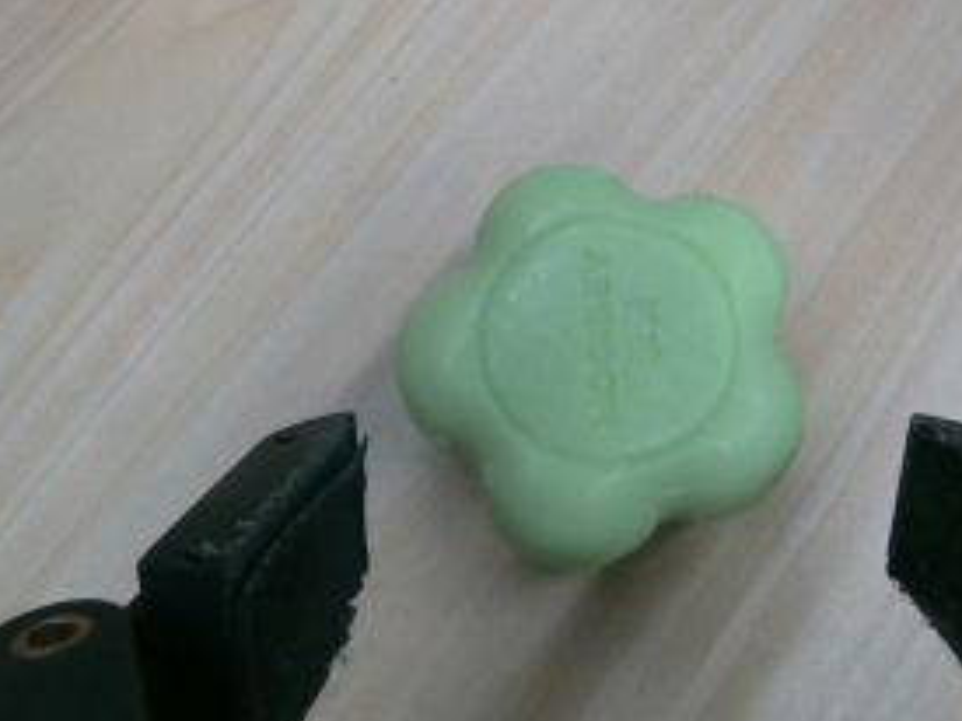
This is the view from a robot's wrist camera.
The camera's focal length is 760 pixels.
Judging by the image, how wide do you think the green flower-shaped soap is? Use inches. Answer in a sentence.

Measured across, the green flower-shaped soap comes to 2.3 inches.

